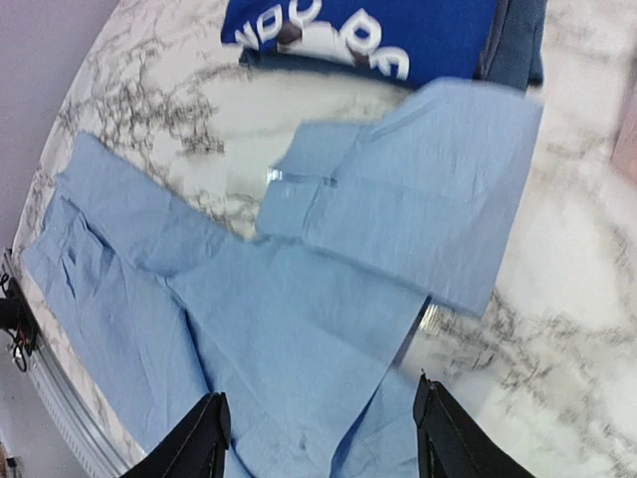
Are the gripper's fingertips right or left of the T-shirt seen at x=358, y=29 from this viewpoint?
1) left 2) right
1

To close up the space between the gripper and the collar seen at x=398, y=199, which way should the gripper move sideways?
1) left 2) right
2

